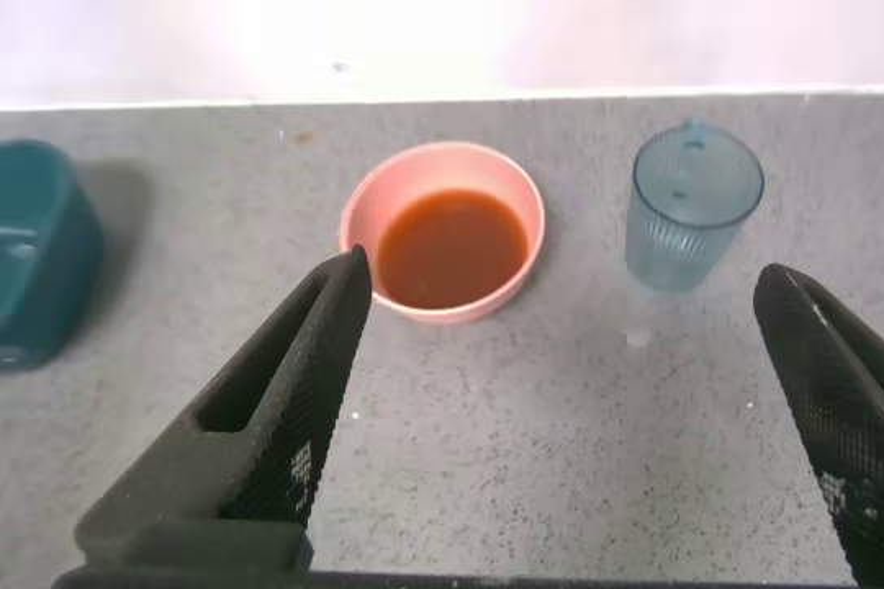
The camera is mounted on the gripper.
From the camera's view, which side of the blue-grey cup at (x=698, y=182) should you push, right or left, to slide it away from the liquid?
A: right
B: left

B

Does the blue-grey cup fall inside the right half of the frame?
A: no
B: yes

B

